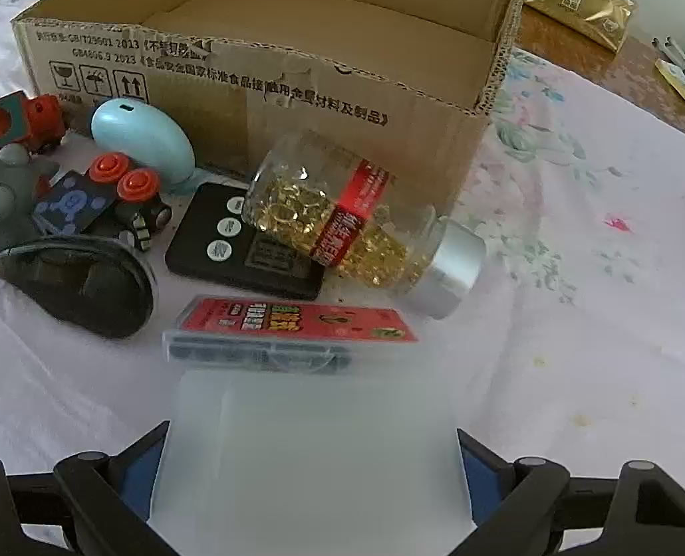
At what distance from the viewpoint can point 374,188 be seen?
0.18 m

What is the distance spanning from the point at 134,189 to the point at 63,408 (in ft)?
0.32

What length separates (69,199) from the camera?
0.19 m

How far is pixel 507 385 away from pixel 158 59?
210 millimetres

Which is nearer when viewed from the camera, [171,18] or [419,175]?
[419,175]

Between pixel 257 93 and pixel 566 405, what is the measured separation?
0.19 m

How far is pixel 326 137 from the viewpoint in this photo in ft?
0.67

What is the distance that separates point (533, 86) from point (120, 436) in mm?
367

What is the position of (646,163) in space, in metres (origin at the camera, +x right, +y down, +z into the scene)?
(0.233, -0.092, 0.321)

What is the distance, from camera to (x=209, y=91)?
8.07 inches

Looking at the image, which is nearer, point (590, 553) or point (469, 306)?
point (590, 553)

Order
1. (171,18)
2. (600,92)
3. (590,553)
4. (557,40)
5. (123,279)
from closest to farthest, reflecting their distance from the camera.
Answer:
(590,553)
(123,279)
(171,18)
(600,92)
(557,40)

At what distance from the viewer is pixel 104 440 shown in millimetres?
162

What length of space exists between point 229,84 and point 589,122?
0.910ft

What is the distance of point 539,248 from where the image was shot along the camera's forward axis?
0.25m

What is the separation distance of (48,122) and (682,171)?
44.1 centimetres

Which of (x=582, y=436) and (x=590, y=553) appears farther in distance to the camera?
(x=582, y=436)

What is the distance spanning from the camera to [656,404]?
20.1 cm

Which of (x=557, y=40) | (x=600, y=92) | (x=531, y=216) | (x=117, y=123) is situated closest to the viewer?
(x=117, y=123)

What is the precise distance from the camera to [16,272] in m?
0.18

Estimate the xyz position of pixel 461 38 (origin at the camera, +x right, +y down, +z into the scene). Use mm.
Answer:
(97, -195, 360)

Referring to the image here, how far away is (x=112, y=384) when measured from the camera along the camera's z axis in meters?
0.18

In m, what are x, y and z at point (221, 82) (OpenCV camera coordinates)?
(-0.051, -0.086, 0.199)
